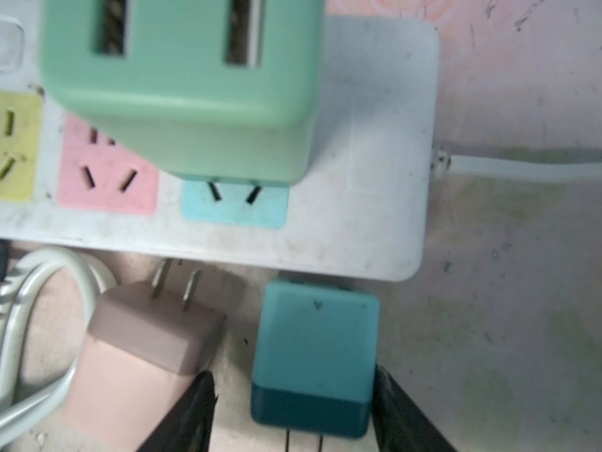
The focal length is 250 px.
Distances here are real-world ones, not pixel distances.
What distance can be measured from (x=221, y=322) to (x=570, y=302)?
5.80 inches

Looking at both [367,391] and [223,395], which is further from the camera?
[223,395]

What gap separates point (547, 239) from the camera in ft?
0.369

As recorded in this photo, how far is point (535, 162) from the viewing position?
11.4cm

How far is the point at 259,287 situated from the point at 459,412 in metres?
0.098

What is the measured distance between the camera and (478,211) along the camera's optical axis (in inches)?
4.43

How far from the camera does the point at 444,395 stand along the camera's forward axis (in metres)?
0.109

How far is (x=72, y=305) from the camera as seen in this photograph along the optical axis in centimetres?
10.7

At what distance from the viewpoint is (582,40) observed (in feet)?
0.384

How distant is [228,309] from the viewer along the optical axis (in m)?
0.109

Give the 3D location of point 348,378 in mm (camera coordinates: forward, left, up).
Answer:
(82, -15, -47)

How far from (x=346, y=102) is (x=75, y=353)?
149 mm

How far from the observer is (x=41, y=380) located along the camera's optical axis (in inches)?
4.16

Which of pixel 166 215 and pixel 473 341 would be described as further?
pixel 473 341

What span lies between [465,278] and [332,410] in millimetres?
75

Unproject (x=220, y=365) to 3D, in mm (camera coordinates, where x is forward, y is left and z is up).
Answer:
(108, 36, -58)

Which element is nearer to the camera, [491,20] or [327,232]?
[327,232]
